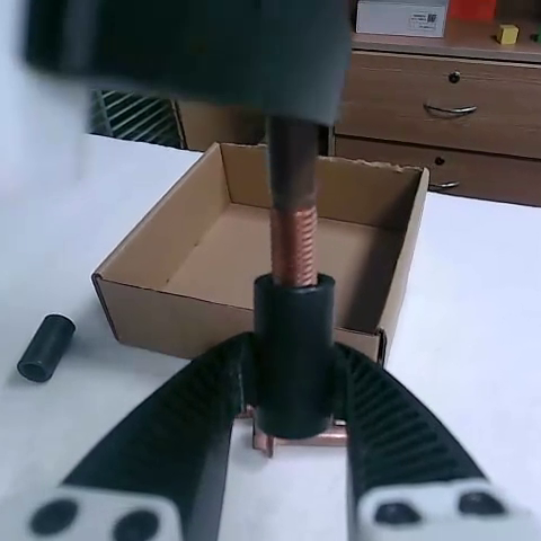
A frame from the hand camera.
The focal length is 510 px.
Measured across, the loose black sleeve near (45, 348) comes to 18 mm.
At its longest, the loose black sleeve near (45, 348) measures roughly 38 mm.
The 3D distance between the loose black sleeve near (45, 348) and the open brown cardboard box near (163, 306) comes to 72 mm.
In terms of distance to the camera, between the white bench near (523, 339) and the black cylindrical sleeve near (294, 351) the larger belongs to the white bench.
